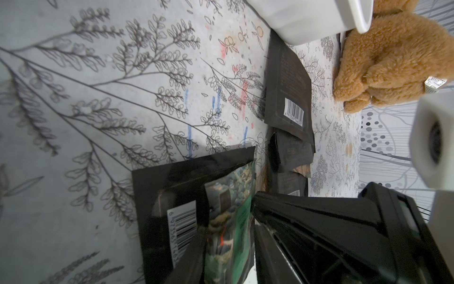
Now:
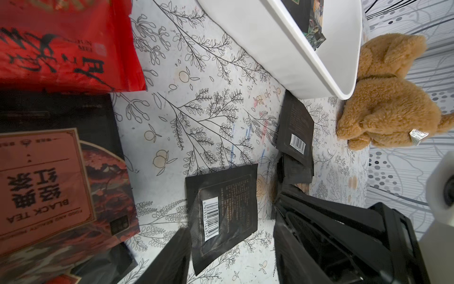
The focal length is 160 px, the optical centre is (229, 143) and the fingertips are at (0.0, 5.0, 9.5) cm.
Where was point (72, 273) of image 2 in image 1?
out of view
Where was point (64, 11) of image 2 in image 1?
out of view
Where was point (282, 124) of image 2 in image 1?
[270, 85]
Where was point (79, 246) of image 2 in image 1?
out of view
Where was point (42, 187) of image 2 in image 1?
out of view
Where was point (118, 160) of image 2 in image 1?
out of view
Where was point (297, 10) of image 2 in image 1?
out of view
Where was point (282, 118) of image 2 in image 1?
[269, 76]
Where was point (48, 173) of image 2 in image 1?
out of view
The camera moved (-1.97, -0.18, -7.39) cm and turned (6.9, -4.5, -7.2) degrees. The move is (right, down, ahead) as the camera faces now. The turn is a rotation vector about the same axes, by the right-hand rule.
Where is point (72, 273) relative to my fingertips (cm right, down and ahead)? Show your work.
Match in image 1: out of view, so can't triangulate
Depth by eye ≈ 8.9 cm
Right of the camera ≈ -8.8 cm
Down from the camera ≈ 6.8 cm
From the fingertips = (right, down, depth) - fingertips = (-8.8, 6.8, 8.9) - (0.0, 5.0, 9.5) = (-8.8, 1.8, -0.6) cm
If I closed now, would that point be between the fingertips? no
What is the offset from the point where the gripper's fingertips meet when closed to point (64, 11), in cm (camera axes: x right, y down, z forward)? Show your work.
Match in image 1: out of view, so can't triangulate
Depth by eye ≈ 7.7 cm
Right of the camera ≈ -7.9 cm
Down from the camera ≈ -5.9 cm
From the fingertips = (right, down, depth) - fingertips = (-7.9, -5.9, 7.7) - (0.0, 5.0, 9.5) = (-7.9, -10.9, -1.8) cm
If I closed now, would that point be between the fingertips? no
